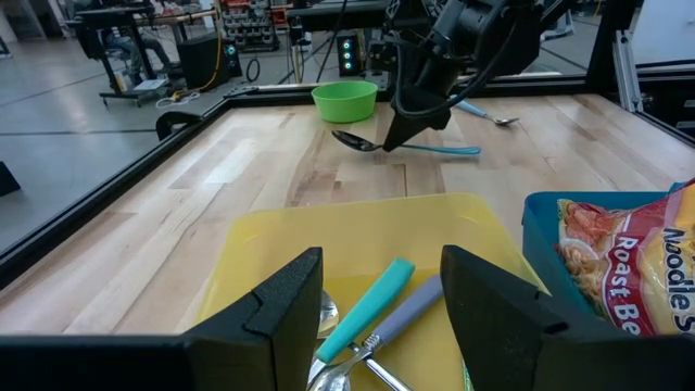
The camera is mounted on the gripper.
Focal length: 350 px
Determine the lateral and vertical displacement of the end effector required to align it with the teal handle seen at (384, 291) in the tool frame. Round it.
right 0.01m, down 0.09m

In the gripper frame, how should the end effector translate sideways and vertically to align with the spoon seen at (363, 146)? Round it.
right 0.01m, down 0.05m

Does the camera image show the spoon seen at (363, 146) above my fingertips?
yes

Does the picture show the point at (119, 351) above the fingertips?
no

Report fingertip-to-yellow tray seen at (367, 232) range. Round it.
0.16m

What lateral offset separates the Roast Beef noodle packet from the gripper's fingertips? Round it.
right 0.13m

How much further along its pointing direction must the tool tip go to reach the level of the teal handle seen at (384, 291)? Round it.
0.12m

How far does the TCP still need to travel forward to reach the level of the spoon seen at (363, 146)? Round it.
0.41m

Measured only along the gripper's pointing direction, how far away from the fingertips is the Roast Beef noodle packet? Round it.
0.07m

